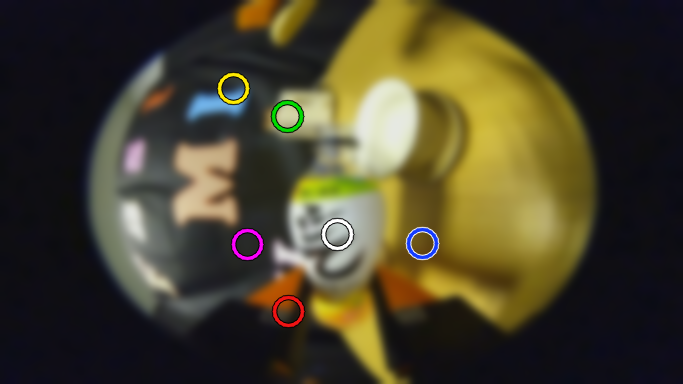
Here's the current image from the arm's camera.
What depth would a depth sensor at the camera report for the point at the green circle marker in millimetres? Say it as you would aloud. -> three hundred eighty-one millimetres
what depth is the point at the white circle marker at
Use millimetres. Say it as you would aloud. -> seventy-seven millimetres
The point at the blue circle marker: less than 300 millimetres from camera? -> yes
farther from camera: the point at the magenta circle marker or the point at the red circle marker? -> the point at the magenta circle marker
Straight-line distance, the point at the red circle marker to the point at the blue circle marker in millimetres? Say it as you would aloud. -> one hundred twenty millimetres
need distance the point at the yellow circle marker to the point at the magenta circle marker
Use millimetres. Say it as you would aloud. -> seven hundred seventy millimetres
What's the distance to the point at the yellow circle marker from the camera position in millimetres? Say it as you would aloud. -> four hundred ninety-nine millimetres
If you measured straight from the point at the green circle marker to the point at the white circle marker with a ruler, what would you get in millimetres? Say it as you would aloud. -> four hundred sixteen millimetres
